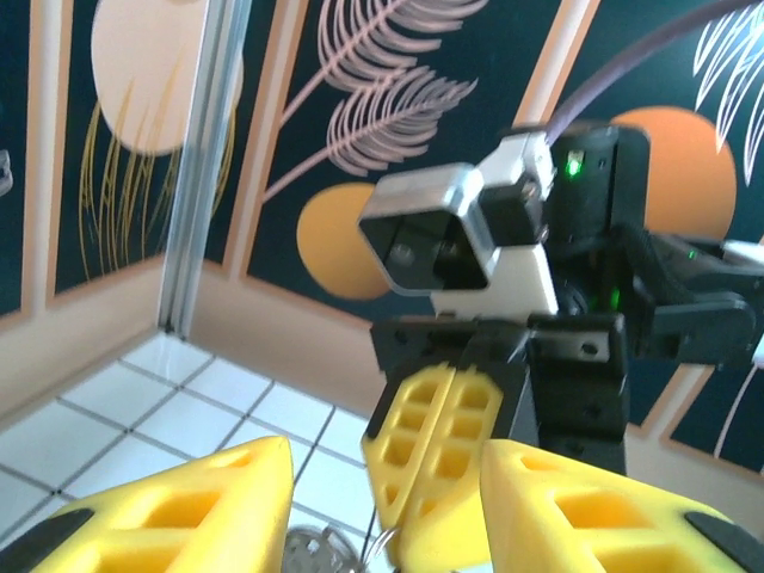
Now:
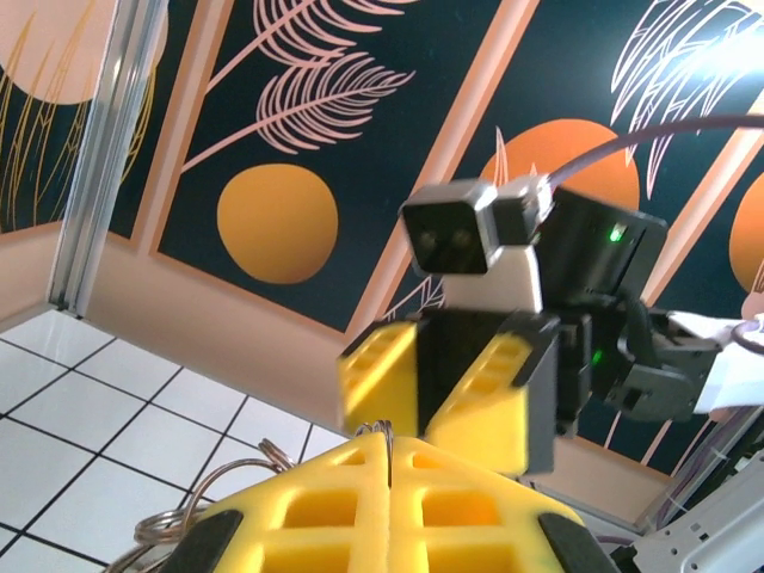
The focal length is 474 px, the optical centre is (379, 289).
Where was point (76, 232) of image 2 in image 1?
[177, 262]
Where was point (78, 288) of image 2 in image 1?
[181, 312]
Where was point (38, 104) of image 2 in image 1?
[141, 156]
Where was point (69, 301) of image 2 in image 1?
[175, 324]
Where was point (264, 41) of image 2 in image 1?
[329, 70]
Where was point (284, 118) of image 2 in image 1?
[353, 141]
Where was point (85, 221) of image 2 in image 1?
[183, 252]
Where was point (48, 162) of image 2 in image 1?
[151, 205]
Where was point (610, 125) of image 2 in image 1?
[696, 109]
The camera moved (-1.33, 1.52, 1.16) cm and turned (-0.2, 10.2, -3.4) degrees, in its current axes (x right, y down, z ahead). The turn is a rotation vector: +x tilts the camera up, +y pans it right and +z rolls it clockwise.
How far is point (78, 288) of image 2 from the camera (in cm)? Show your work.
In image 1: (181, 312)
Lens distortion: small
With the camera's turn undone = (181, 312) rotated by (0.2, -10.2, 3.4) degrees = (72, 297)
Disparity in y = 297 - 288 = 9 px, too small to triangulate
Depth ≈ 71.3 cm
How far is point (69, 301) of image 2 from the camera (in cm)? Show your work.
In image 1: (175, 324)
Lens distortion: small
With the camera's turn undone = (175, 324) rotated by (0.2, -10.2, 3.4) degrees = (64, 310)
Disparity in y = 310 - 301 = 9 px, too small to triangulate
Depth ≈ 71.3 cm
